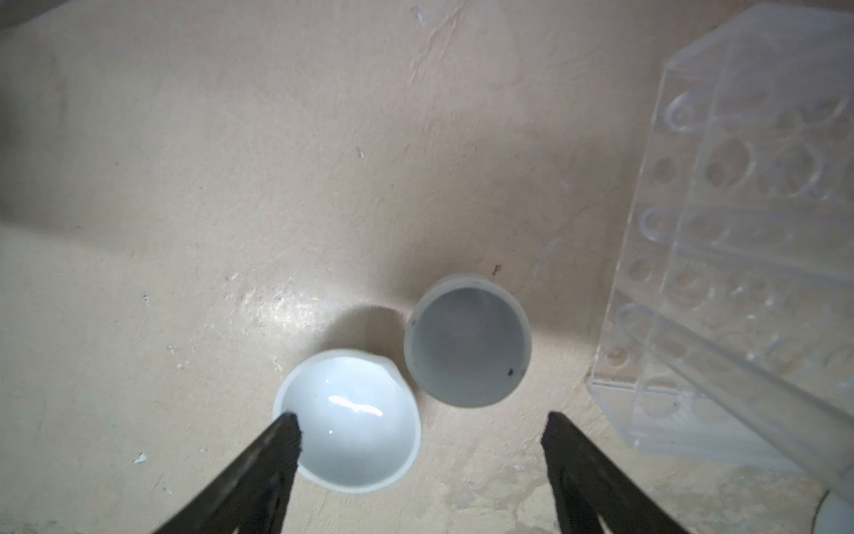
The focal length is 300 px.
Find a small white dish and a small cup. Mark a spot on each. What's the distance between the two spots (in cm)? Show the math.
Small white dish: at (348, 395), depth ~ 14.2 cm
Small cup: at (467, 340), depth ~ 13.0 cm
Difference in the image plane ~ 6.1 cm
Depth difference = 14.2 - 13.0 = 1.2 cm
Total distance = sqrt(difference in the image plane**2 + depth difference**2) = sqrt(6.1**2 + 1.2**2) = 6.2 cm
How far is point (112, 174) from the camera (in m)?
0.138
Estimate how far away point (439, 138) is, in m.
0.126
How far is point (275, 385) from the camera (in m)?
0.156
